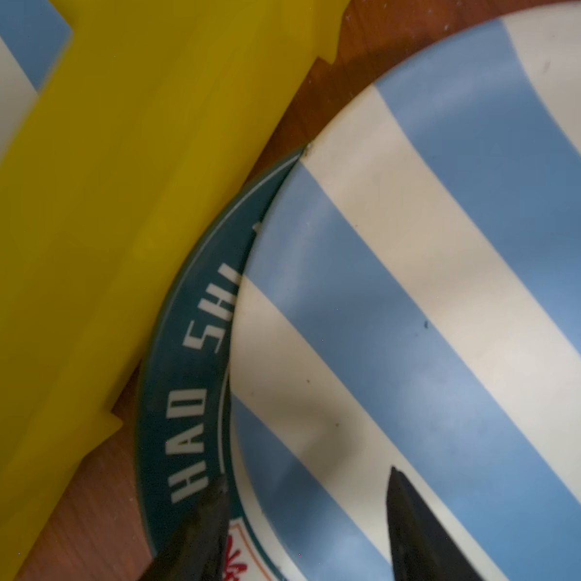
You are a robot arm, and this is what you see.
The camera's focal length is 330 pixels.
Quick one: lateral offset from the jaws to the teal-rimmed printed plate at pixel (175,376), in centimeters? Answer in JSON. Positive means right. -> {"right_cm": -4.4}
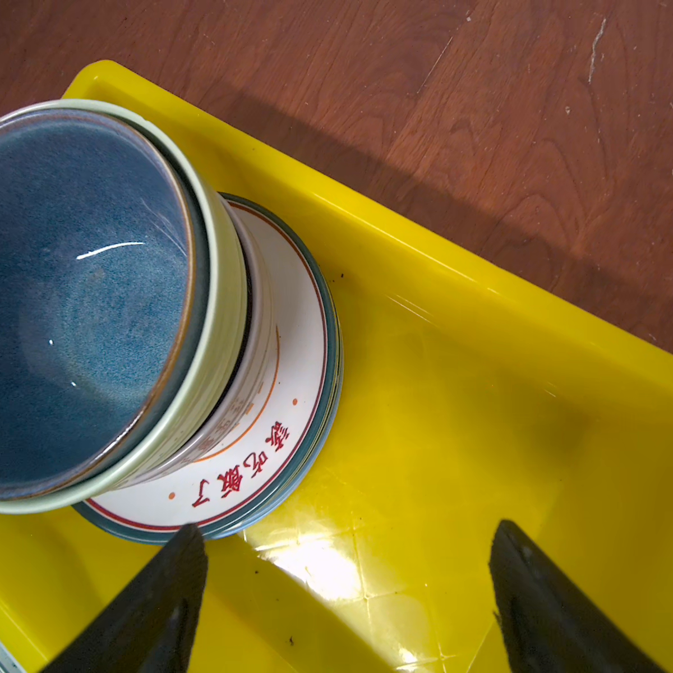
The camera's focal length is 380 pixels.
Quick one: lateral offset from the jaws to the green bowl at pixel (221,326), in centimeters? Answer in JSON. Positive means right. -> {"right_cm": -4.5}
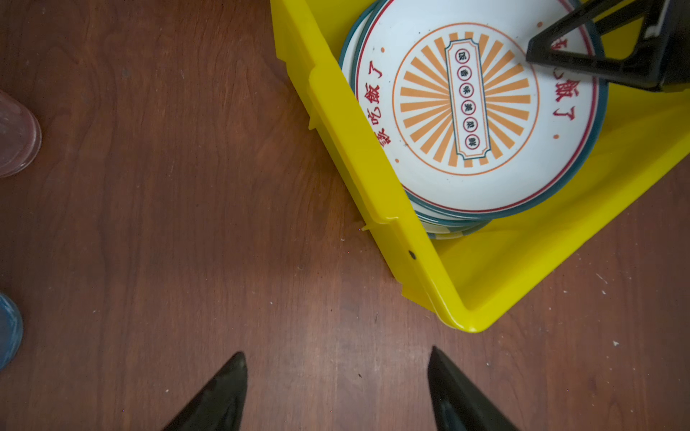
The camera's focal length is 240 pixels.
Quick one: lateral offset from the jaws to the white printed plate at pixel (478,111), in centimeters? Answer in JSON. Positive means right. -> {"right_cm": 12.1}
